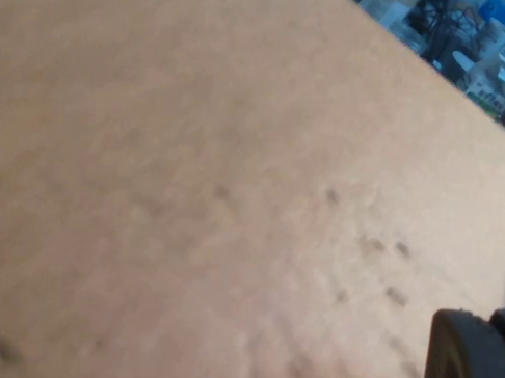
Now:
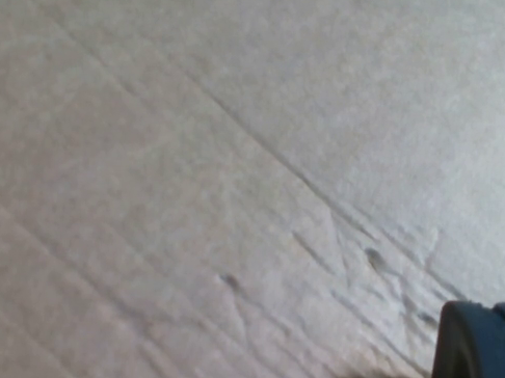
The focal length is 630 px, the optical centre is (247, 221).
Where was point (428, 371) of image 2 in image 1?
on the gripper
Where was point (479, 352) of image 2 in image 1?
on the gripper
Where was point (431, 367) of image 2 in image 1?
on the gripper
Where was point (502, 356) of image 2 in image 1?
on the gripper
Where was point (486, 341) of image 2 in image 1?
on the gripper
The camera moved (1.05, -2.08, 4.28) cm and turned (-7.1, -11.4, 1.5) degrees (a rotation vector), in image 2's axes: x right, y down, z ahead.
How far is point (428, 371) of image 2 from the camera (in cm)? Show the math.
Same point in image 1: it moves with the camera, so can't triangulate
Depth ≈ 11.7 cm
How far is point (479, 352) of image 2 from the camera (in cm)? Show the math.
Same point in image 1: it moves with the camera, so can't triangulate
Depth ≈ 9.3 cm
